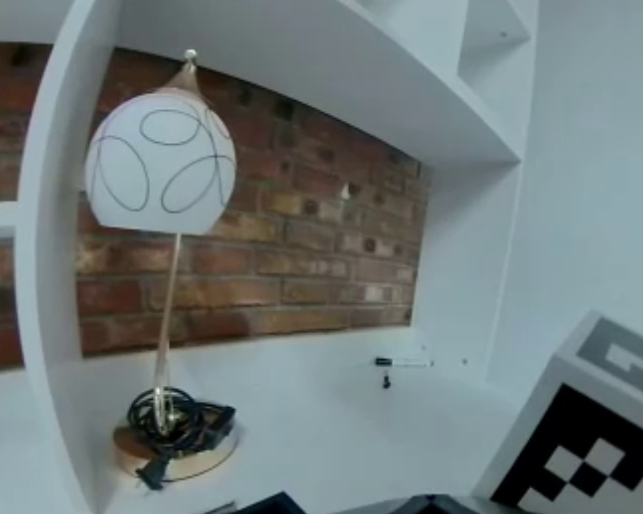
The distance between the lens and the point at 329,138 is 26.3 inches.
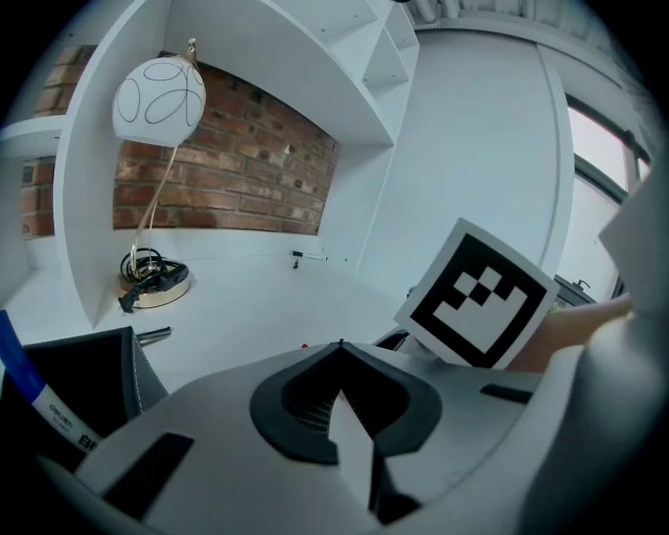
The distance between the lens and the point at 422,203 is 18.1 inches.
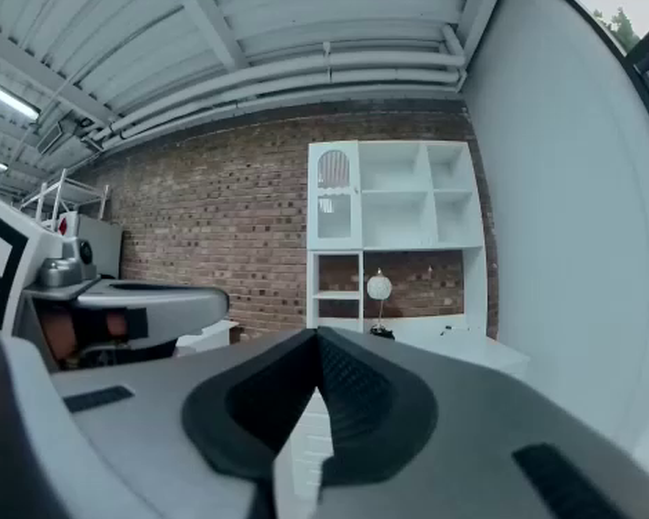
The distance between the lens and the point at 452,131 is 52.1 inches.
